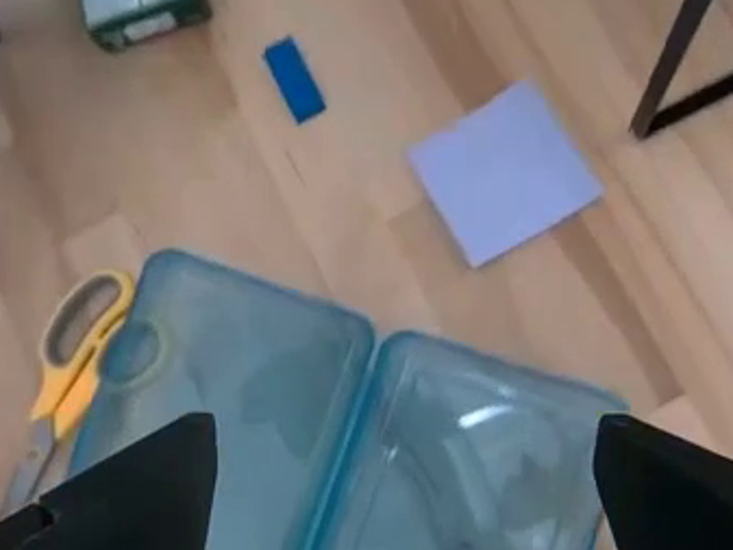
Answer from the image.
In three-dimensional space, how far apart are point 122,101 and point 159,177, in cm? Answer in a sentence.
Measured point to point, point 122,101 and point 159,177 are 5.7 cm apart.
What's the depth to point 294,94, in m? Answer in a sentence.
Seen from the camera, point 294,94 lies at a depth of 0.416 m.
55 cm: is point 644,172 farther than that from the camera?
No.
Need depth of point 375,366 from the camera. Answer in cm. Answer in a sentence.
Point 375,366 appears at a camera distance of 36.3 cm.
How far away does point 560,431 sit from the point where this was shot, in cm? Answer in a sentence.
The depth of point 560,431 is 33.8 cm.
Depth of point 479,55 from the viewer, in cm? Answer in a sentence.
In camera coordinates, point 479,55 has a depth of 40.4 cm.
